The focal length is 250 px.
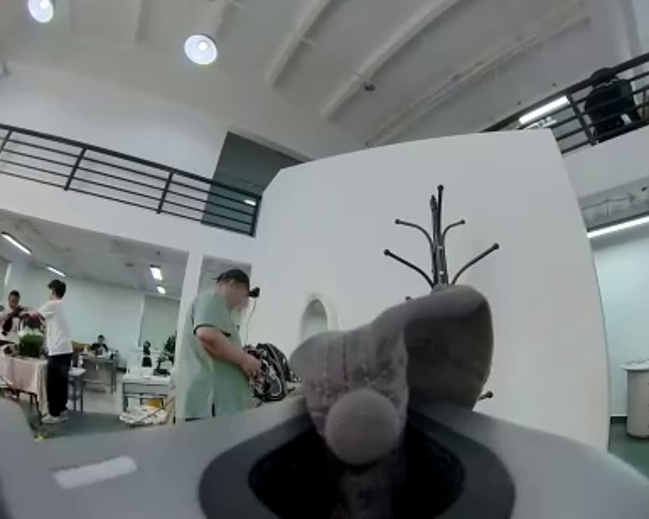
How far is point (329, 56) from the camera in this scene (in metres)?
4.467

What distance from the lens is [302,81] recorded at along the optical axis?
16.825 feet

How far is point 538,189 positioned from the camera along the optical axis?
76.6cm

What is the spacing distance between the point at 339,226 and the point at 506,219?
1.308 metres

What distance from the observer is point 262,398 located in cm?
174.3

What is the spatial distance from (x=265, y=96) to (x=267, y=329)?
5378mm

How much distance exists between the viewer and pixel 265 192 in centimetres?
474.4

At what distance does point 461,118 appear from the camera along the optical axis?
4928 mm

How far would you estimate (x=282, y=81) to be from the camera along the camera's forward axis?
518.2 cm

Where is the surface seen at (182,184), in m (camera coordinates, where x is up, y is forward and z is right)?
(1.266, 4.090, -2.428)

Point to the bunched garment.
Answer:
(396, 363)

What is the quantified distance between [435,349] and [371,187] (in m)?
1.792

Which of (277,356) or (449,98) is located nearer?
(277,356)

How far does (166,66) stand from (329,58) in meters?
3.337

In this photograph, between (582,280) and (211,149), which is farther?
(211,149)

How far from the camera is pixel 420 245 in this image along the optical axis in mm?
1243

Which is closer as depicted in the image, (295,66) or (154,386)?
(154,386)

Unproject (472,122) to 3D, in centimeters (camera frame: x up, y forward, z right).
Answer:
(318.6, 477.1, 326.3)
